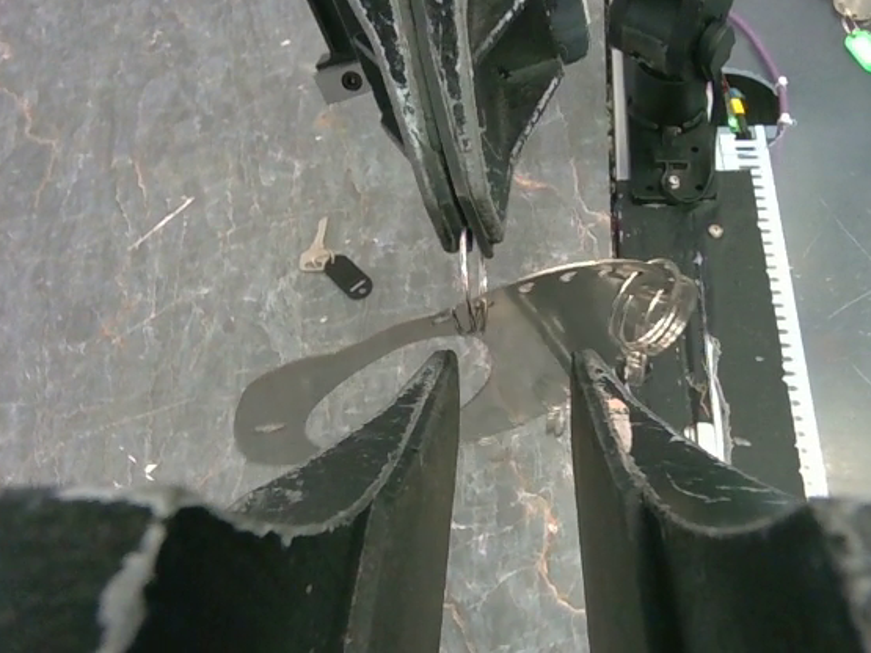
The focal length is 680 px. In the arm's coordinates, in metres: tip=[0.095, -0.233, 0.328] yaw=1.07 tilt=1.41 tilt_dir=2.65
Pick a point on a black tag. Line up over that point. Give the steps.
Black tag: pixel (346, 275)
Where the gripper would land: (565, 565)
Offset right in the image ≈ -0.165 m
Offset up in the image ≈ 0.219 m
Image right, in the arm's axes = (cos(yaw), sin(yaw)) = (cos(1.07), sin(1.07)) = (0.480, 0.877)
Image up, in the arm's axes = (-sin(yaw), cos(yaw)) = (-0.877, 0.480)
Move = offset right × image right + offset up × image up = -0.165 × (0.480, 0.877) + 0.219 × (-0.877, 0.480) = (-0.271, -0.040) m
Target = tip + move = (0.095, -0.233) + (-0.271, -0.040) = (-0.176, -0.273) m
Distance to move = √((-0.271)² + (-0.040)²) = 0.274 m
Lined up before the move (within 0.02 m)? 0.274 ≥ 0.02, so no
